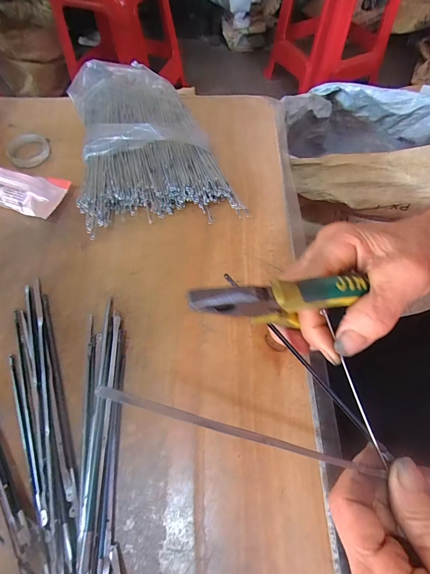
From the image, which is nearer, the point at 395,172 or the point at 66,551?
the point at 66,551

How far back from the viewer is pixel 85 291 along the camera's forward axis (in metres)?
0.274

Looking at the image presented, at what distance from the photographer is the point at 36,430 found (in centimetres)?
21.7

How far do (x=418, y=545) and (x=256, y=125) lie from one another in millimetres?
410

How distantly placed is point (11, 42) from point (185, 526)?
1.700 metres

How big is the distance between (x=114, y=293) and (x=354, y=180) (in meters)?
0.353

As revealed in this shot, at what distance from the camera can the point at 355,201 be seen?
16.46 inches

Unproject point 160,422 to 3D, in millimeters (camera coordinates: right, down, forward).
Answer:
(-41, 100, 224)

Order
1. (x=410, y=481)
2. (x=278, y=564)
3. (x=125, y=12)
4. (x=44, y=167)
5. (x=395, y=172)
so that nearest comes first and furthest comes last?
(x=410, y=481)
(x=278, y=564)
(x=44, y=167)
(x=395, y=172)
(x=125, y=12)

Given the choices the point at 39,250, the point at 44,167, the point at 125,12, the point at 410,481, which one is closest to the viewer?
the point at 410,481

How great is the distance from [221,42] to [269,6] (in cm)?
30.0

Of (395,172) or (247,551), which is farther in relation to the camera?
(395,172)

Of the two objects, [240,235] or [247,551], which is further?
[240,235]

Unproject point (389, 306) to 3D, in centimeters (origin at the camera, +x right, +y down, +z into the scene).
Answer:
(9.5, 1.0, 16.3)

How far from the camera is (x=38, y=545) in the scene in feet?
0.610

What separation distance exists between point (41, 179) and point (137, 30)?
1144mm

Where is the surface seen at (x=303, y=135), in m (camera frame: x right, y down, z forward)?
(0.201, -0.342, 0.683)

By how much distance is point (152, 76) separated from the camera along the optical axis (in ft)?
1.262

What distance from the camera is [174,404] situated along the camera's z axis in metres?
0.229

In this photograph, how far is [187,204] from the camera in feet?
1.037

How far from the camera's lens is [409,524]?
0.154 m

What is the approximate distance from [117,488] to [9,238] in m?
0.254

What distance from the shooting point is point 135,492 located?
204 mm
